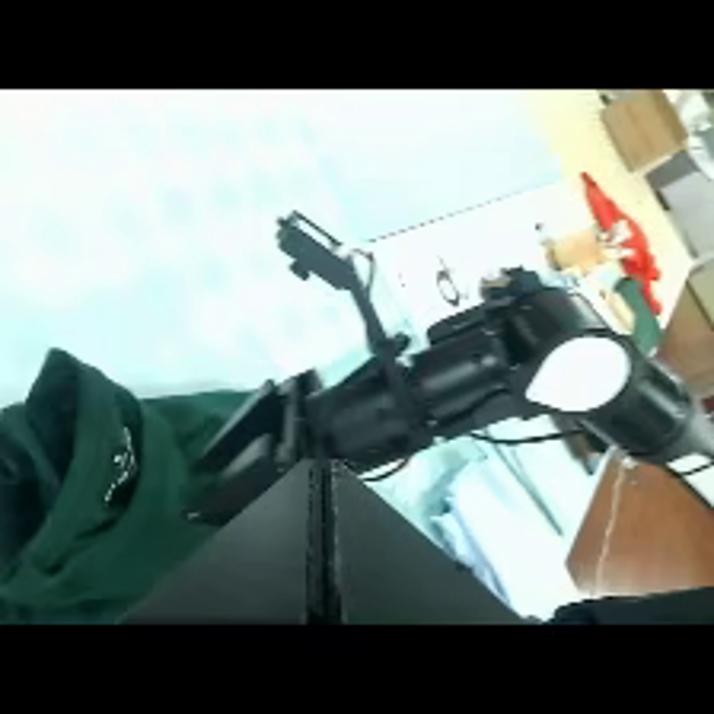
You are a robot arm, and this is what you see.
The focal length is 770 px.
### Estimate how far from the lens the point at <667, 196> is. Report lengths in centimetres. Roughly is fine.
263 cm

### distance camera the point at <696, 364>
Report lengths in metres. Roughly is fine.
3.18 m

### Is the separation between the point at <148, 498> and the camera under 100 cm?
yes

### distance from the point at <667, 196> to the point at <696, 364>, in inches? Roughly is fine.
34 in

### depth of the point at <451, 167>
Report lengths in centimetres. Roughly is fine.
134 cm

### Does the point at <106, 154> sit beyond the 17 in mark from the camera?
yes

